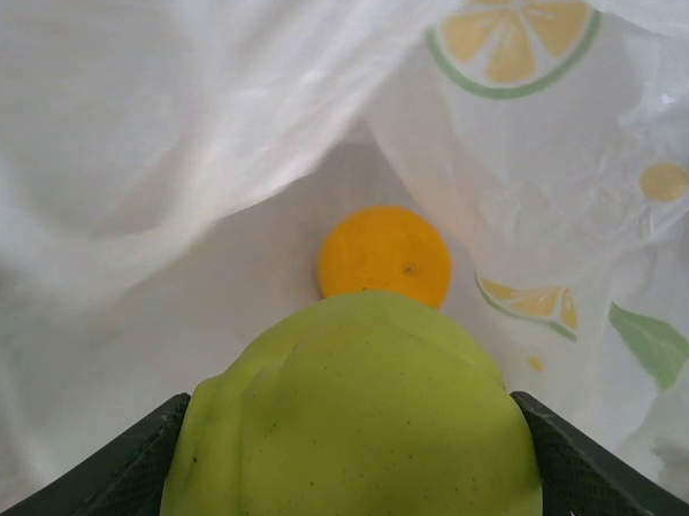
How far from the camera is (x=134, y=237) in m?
0.225

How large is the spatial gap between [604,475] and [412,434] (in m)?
0.026

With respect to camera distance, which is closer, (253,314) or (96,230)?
(96,230)

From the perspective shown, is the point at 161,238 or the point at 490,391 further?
the point at 161,238

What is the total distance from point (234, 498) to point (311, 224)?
243 mm

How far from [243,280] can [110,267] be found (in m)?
0.069

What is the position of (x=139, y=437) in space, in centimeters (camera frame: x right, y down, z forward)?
(-3.4, 3.0, 7.3)

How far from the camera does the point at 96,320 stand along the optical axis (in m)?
0.200

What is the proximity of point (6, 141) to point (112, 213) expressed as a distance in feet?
0.173

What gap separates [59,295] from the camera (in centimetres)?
19.4

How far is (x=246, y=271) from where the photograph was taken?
0.852ft

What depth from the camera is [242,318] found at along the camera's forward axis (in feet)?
0.810

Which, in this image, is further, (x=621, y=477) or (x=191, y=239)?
(x=191, y=239)

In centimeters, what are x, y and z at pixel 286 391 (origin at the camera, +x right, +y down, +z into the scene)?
(-0.9, 2.2, 7.3)

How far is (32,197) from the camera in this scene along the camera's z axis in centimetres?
20.2

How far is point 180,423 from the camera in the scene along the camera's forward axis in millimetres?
85

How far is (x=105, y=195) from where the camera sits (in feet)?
0.731

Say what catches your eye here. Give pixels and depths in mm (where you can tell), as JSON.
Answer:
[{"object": "yellow-green fruit", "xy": [350, 422], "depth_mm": 70}, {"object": "orange fruit", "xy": [384, 256]}, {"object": "plastic bag", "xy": [207, 135]}]
